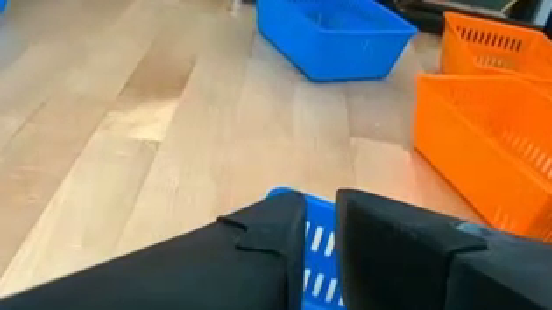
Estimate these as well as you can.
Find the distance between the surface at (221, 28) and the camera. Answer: Roughly 60.0 centimetres
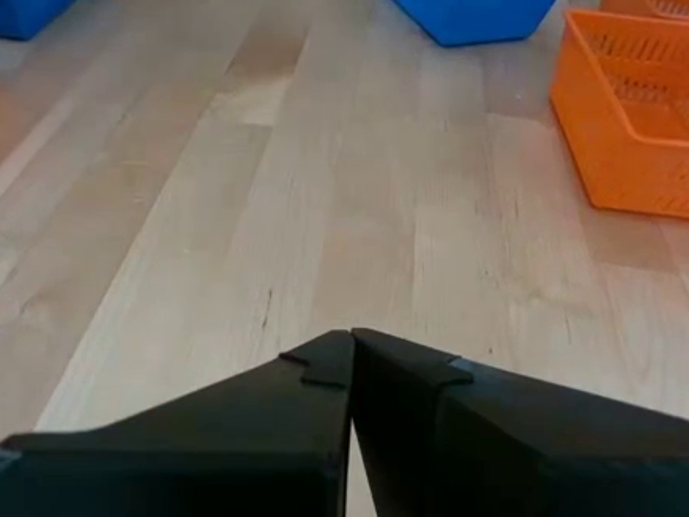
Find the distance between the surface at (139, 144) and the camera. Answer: Roughly 29.8 centimetres
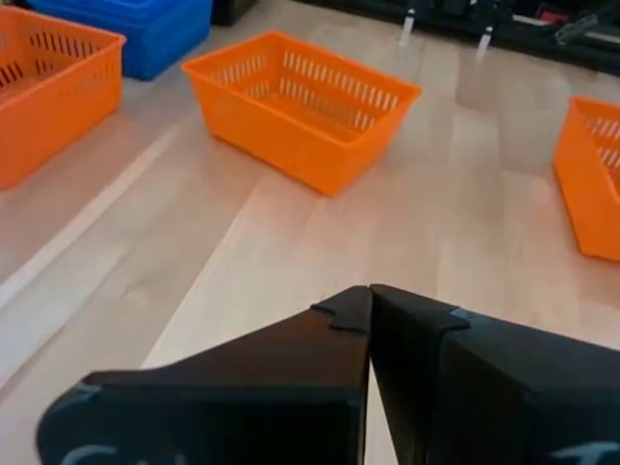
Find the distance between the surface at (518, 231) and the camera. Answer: Roughly 30.5 centimetres
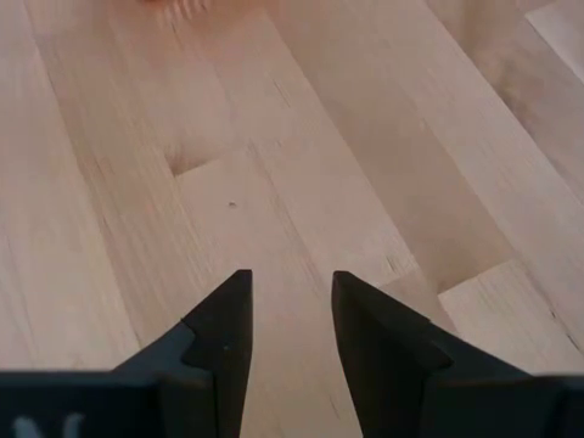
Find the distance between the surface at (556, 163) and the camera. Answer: Roughly 22.1 centimetres
